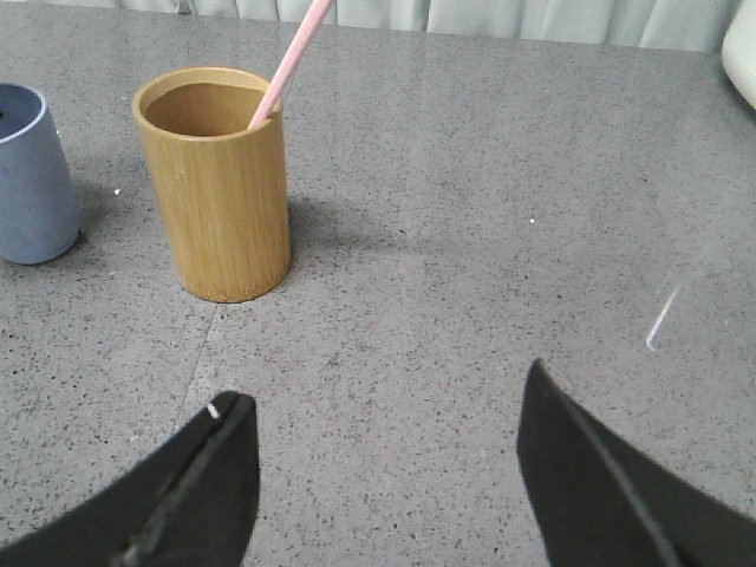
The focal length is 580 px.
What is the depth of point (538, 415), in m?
0.103
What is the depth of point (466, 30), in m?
0.707
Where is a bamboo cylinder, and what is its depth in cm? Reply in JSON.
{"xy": [219, 188], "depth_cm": 32.7}
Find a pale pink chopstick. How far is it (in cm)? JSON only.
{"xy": [293, 56], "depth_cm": 29.1}
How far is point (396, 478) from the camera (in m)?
0.318
